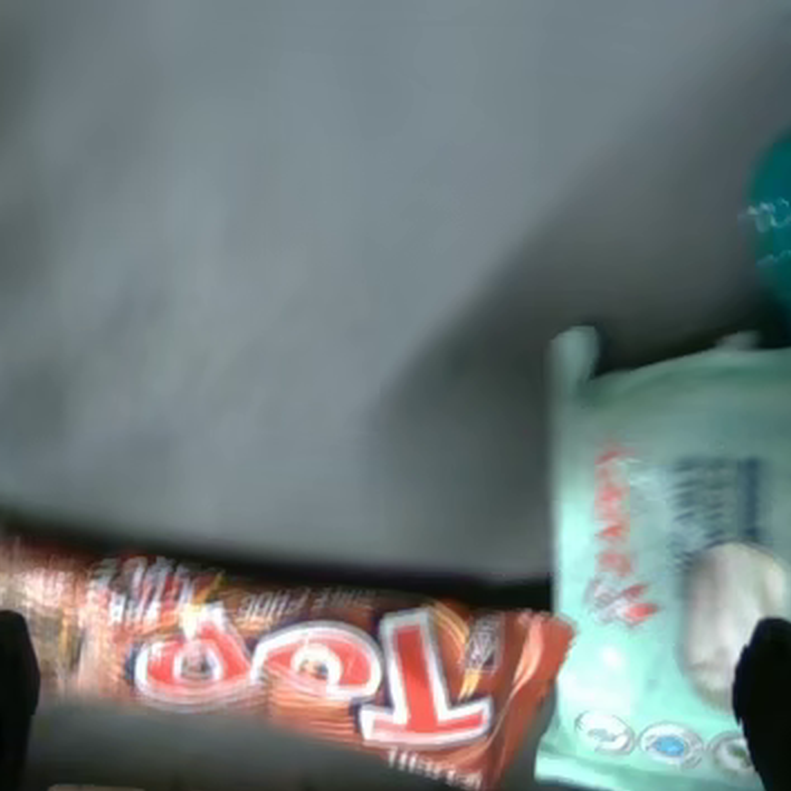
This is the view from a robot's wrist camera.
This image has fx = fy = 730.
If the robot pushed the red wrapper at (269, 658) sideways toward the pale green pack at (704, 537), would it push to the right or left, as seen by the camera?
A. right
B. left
A
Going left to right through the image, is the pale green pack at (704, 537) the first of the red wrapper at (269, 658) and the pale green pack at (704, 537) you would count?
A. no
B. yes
A
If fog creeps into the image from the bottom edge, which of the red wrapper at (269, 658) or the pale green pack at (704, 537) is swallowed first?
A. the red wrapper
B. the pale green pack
A
